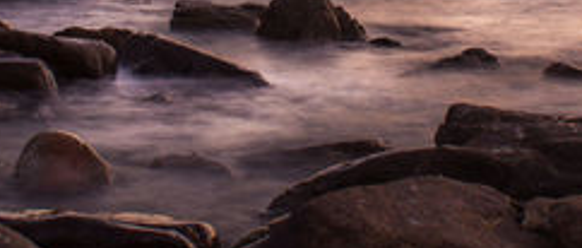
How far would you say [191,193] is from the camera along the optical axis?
4.44 m

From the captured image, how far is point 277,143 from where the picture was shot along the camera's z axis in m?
5.78

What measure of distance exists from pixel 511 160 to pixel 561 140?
22 cm

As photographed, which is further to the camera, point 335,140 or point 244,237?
point 335,140

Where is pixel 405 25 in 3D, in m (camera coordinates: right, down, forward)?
(2.04, -1.76, 16.24)

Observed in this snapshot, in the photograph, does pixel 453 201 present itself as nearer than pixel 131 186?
Yes

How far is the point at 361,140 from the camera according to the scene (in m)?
5.48

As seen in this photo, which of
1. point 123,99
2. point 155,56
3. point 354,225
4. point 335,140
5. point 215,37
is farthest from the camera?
point 215,37

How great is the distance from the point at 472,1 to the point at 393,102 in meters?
17.2

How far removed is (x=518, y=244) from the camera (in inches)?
87.7

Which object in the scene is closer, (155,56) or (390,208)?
(390,208)

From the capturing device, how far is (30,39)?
8.16 meters

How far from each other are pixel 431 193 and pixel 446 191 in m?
0.06

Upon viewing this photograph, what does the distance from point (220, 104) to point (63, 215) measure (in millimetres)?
4212

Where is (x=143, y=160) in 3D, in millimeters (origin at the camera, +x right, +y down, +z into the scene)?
(-834, 201, 5166)

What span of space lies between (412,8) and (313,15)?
29.7 ft

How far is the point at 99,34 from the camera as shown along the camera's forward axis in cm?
1013

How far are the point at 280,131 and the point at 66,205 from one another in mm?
2279

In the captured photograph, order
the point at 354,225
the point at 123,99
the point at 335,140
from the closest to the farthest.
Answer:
the point at 354,225 → the point at 335,140 → the point at 123,99

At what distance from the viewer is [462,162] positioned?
11.6 ft

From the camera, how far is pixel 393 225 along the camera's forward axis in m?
2.17

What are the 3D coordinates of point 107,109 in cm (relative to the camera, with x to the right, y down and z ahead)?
(-137, -11, 677)

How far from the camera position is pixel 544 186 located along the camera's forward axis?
3288mm
